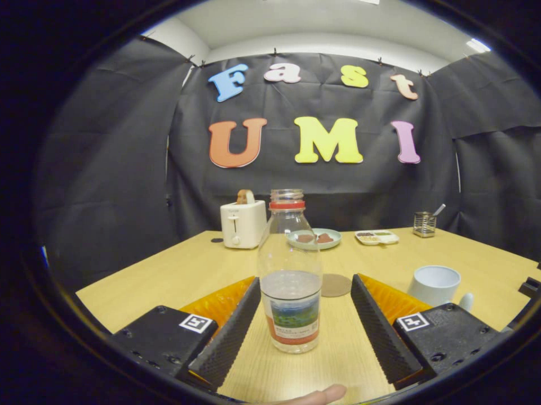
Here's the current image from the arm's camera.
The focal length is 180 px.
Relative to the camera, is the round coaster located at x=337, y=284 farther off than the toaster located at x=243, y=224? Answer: nope
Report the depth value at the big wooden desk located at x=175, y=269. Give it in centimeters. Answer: 41.0 centimeters
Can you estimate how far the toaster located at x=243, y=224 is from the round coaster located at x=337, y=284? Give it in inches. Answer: 14.9 inches
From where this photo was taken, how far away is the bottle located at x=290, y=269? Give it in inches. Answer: 5.5 inches
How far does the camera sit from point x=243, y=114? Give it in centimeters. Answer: 91.9 centimeters
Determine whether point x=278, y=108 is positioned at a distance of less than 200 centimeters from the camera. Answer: yep
